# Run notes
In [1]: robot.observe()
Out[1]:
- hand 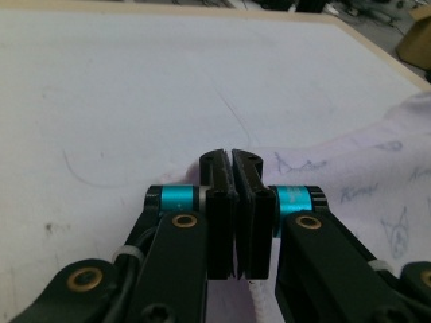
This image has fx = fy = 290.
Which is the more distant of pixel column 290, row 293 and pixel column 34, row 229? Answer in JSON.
{"value": "pixel column 34, row 229"}
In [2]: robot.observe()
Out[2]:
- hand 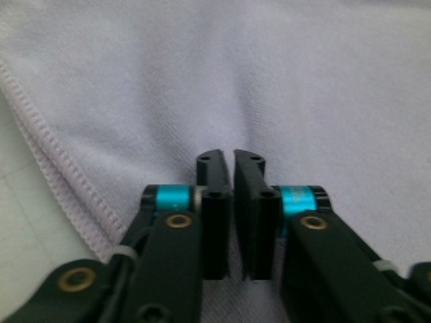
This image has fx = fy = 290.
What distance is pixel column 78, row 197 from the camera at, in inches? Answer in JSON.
{"value_in": 3.5}
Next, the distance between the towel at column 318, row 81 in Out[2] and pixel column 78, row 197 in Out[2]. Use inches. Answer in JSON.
{"value_in": 5.5}
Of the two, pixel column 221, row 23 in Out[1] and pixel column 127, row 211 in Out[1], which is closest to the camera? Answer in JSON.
{"value": "pixel column 127, row 211 in Out[1]"}
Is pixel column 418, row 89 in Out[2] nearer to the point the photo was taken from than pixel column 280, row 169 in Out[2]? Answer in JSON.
{"value": false}
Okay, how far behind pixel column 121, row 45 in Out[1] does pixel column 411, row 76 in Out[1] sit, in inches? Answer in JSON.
{"value_in": 6.8}
